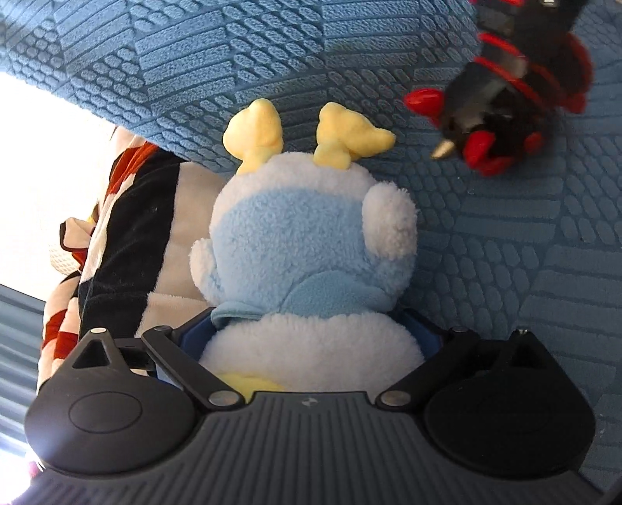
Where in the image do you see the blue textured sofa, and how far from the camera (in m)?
(505,241), 0.126 m

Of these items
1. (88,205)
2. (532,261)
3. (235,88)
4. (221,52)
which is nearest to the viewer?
(532,261)

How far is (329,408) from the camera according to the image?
0.191ft

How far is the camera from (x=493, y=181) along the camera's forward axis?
0.454 feet

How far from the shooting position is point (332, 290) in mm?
108

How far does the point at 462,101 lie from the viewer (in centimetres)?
10.5

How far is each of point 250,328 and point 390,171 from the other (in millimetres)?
148

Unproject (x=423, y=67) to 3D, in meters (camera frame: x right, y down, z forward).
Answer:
(0.074, -0.119, 0.157)

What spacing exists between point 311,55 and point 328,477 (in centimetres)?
19.6

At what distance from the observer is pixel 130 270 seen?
0.593 feet

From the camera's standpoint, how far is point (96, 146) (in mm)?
836

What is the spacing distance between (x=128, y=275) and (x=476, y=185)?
0.236m

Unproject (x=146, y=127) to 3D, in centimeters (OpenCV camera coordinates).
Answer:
(-11.5, -8.2, 16.6)

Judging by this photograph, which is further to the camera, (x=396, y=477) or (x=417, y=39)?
(x=417, y=39)

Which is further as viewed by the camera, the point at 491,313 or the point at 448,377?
the point at 491,313

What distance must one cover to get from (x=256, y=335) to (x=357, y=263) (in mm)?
47

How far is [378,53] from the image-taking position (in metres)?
0.152

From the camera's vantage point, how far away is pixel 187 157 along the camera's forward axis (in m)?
0.191
